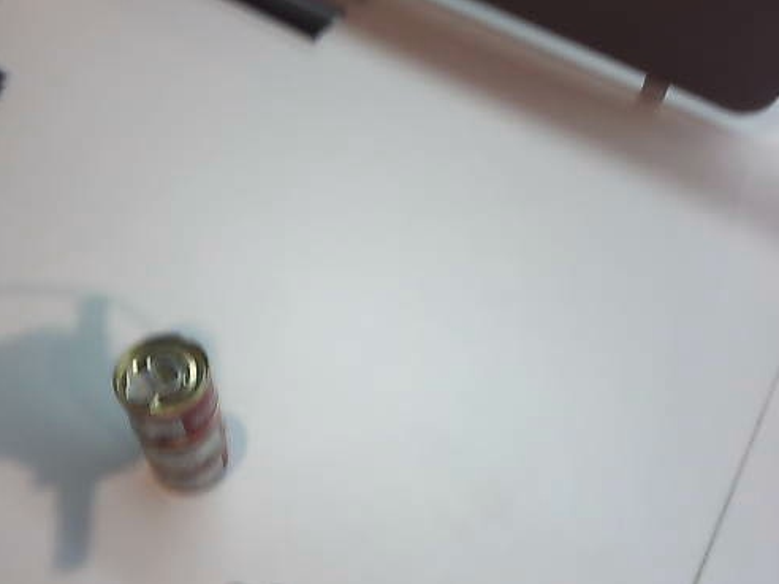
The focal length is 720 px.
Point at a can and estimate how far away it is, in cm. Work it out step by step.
Position in the image: (162, 383)
Endpoints: (131, 423), (218, 401)
Apparent span = √((218 - 131)² + (423 - 401)²) = 90 px
Physical span ≈ 5.1 cm
Distance = focal length × physical span / apparent span = 720 × 5.1 / 90 = 40.8 cm
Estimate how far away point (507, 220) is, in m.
0.637
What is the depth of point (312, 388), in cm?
53.4
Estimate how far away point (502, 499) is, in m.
0.492
